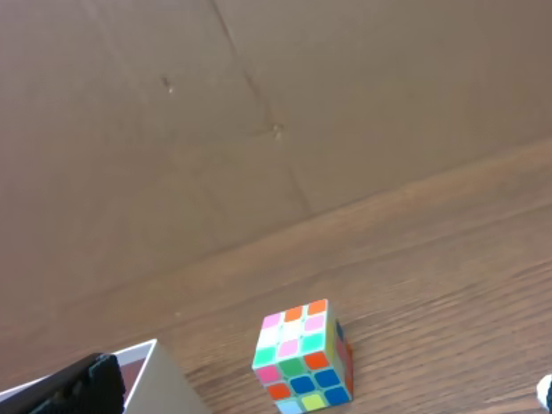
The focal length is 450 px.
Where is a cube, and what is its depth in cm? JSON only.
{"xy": [303, 349], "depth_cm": 31.1}
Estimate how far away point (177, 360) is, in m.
0.46
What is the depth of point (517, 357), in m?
0.30
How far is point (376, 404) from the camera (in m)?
0.32
